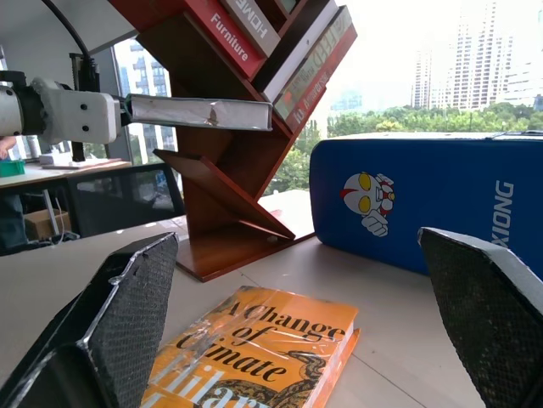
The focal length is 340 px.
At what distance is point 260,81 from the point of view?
1.458 feet

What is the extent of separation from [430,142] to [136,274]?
1.174ft

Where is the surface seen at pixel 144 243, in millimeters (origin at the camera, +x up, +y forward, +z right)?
(-10, 85, -31)

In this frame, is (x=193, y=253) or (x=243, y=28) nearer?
(x=243, y=28)

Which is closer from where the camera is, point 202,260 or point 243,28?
point 243,28

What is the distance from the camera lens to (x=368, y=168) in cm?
42.1

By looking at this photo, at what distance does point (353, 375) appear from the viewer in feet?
0.873

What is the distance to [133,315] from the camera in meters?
0.071

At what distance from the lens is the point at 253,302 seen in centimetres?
32.4

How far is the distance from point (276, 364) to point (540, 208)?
26.2 cm

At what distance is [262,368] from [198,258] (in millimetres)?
284

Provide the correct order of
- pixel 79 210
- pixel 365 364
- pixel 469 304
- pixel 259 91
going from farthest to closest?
pixel 79 210
pixel 259 91
pixel 365 364
pixel 469 304

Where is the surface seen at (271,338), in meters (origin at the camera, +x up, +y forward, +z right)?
(-0.106, 0.265, 0.005)

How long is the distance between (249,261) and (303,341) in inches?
9.26

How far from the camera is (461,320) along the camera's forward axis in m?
0.080

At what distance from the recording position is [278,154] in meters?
0.481

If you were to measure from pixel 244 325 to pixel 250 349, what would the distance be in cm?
3.5

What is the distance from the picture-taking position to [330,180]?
474mm

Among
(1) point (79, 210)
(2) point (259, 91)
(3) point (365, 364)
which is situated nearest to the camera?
(3) point (365, 364)

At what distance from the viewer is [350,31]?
506 millimetres

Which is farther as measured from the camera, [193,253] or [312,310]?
[193,253]

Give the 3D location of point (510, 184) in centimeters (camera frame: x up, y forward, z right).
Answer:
(1.9, 30.4, 22.4)

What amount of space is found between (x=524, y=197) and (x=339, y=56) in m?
0.326
